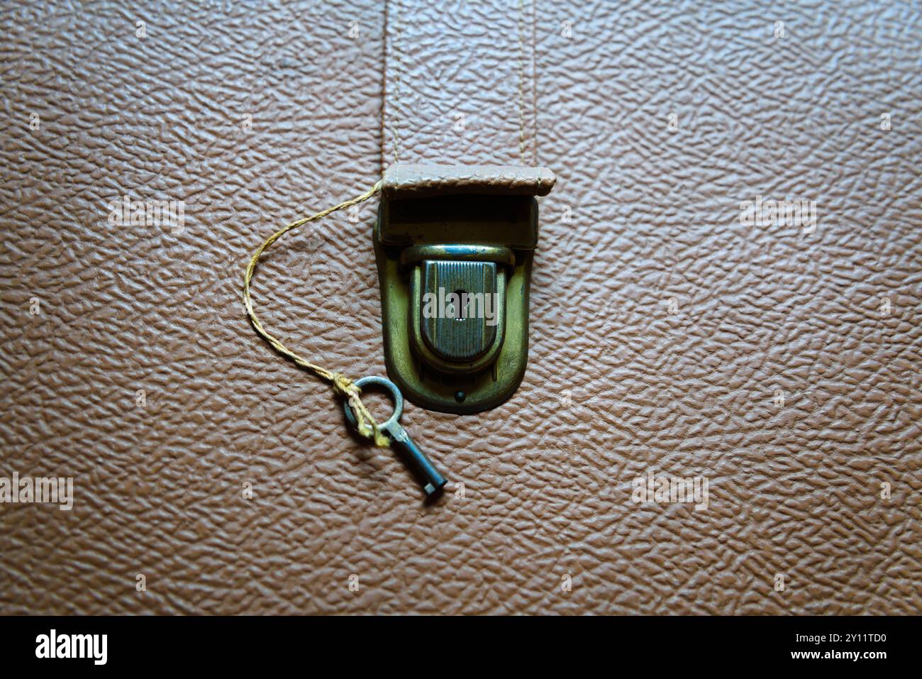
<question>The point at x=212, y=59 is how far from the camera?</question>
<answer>22.7 centimetres</answer>
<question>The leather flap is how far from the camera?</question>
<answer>20.5 centimetres</answer>
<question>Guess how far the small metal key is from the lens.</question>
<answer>20.6 centimetres</answer>
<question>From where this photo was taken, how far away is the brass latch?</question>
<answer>20.9 centimetres</answer>
